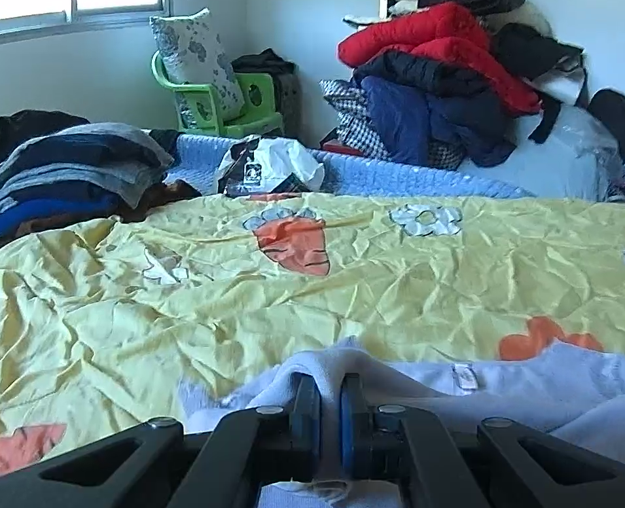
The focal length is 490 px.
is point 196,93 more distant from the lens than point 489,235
yes
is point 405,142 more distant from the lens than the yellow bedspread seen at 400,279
yes
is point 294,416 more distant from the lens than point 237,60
no
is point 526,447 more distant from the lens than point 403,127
no
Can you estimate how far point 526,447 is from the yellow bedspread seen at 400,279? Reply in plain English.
39.6 centimetres or so.
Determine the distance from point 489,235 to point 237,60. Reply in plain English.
About 226.2 centimetres.
